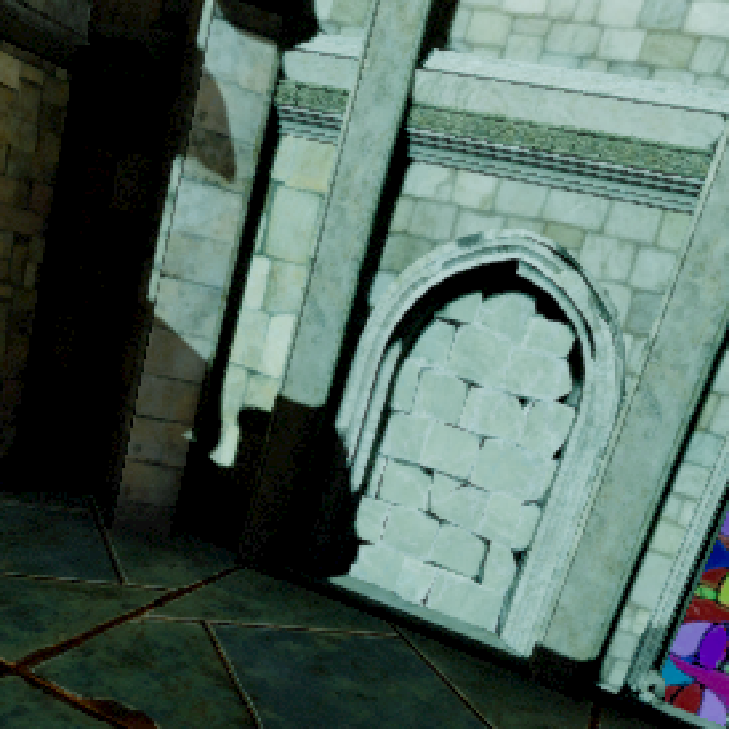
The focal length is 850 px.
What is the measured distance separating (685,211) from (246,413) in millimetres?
4804

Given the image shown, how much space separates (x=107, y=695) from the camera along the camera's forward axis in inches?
230

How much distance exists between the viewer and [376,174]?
903 centimetres

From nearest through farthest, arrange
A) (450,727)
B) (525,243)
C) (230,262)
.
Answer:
(450,727) < (525,243) < (230,262)

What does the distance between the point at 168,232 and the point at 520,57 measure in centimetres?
381

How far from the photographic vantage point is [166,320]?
9385mm

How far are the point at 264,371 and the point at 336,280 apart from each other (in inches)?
53.9

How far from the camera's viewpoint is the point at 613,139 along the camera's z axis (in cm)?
844

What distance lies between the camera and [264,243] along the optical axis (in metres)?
9.75

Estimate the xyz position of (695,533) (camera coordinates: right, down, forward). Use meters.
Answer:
(3.10, 1.66, 8.30)

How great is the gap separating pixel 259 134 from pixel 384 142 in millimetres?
1394

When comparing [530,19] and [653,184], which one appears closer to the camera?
[653,184]

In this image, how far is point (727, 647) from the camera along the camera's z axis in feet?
27.9

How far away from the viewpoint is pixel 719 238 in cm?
803

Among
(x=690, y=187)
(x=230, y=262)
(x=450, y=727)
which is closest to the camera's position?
(x=450, y=727)

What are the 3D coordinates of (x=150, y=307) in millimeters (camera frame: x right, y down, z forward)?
(-2343, -562, 9268)

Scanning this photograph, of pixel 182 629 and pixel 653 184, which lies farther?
pixel 653 184

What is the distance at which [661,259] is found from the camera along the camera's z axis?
27.9 feet

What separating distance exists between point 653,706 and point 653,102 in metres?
5.59

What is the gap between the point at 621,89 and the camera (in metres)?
8.48

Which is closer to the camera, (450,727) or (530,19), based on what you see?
(450,727)

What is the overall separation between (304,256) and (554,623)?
15.3ft

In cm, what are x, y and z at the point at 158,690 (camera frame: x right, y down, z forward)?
(-160, 253, 613)
